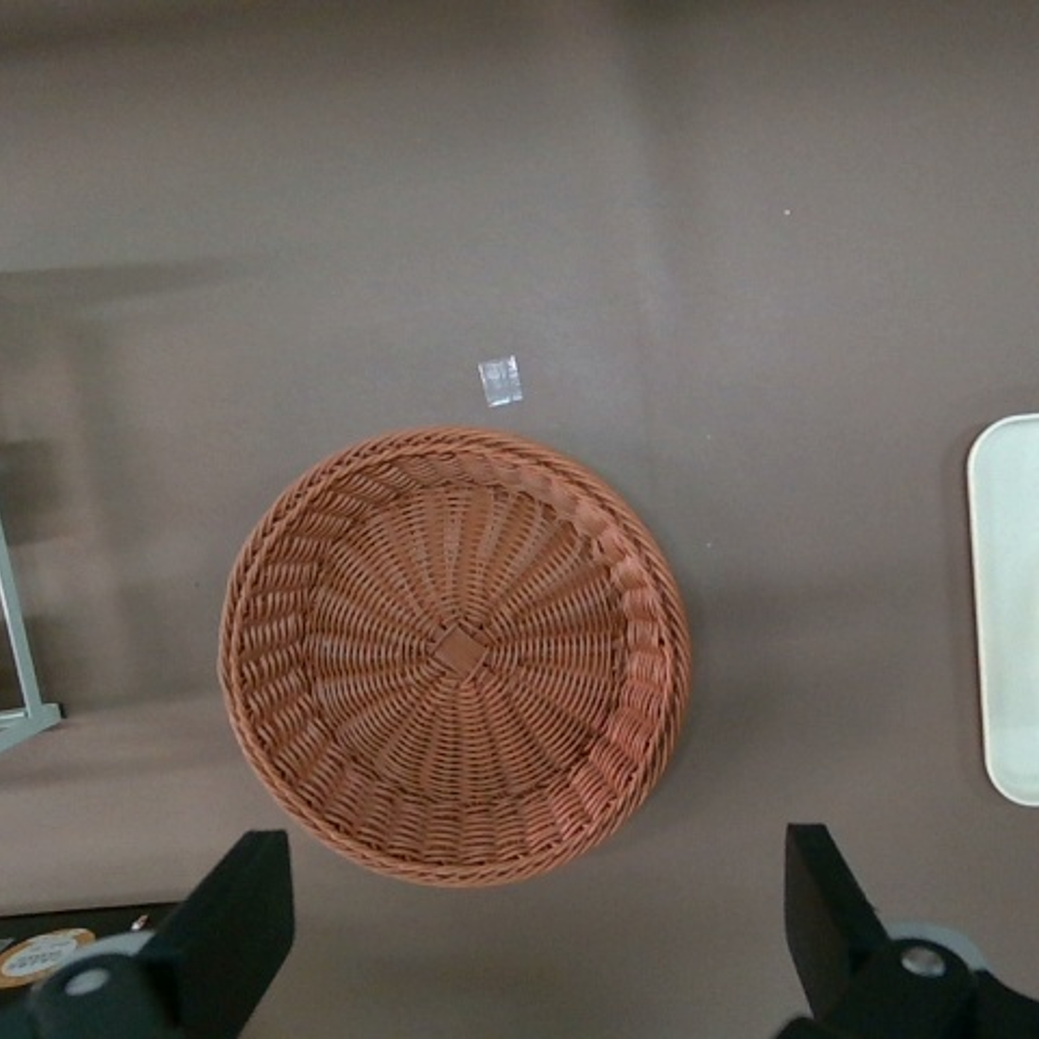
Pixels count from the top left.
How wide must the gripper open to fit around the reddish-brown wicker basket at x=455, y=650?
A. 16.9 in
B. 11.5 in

B

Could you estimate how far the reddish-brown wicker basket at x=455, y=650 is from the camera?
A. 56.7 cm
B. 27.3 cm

A

